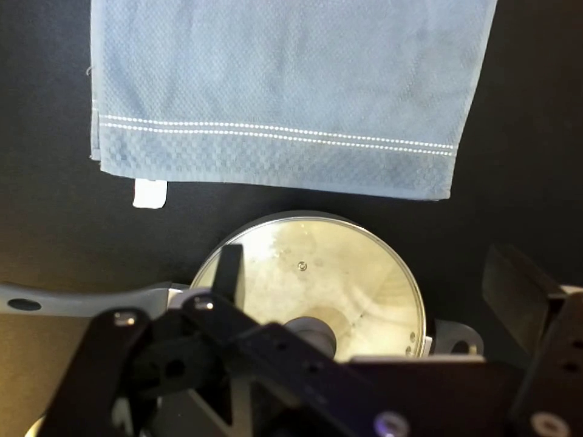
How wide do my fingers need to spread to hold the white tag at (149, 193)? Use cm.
roughly 3.8 cm

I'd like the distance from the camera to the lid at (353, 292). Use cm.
roughly 48.7 cm

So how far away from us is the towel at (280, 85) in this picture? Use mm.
roughly 501 mm

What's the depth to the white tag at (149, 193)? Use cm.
roughly 52.4 cm

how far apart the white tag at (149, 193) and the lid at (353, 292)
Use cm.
roughly 26.2 cm

